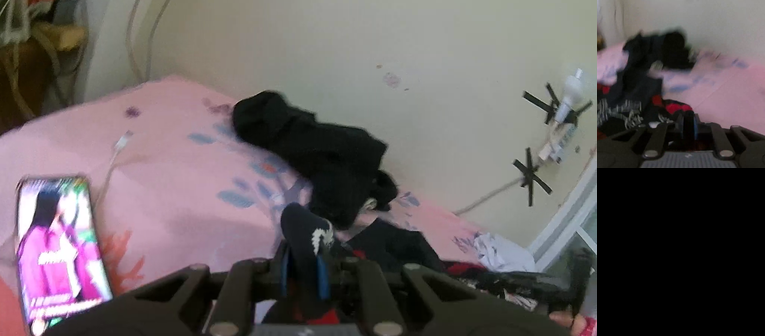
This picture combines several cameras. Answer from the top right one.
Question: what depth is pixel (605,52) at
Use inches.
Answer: 21.6 in

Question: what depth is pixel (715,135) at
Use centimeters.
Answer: 7.2 cm

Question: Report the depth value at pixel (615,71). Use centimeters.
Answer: 36.2 cm

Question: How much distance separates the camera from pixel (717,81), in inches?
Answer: 10.8 in

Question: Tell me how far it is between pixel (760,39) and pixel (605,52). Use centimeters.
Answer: 65.7 cm

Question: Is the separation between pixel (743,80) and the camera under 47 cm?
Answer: yep

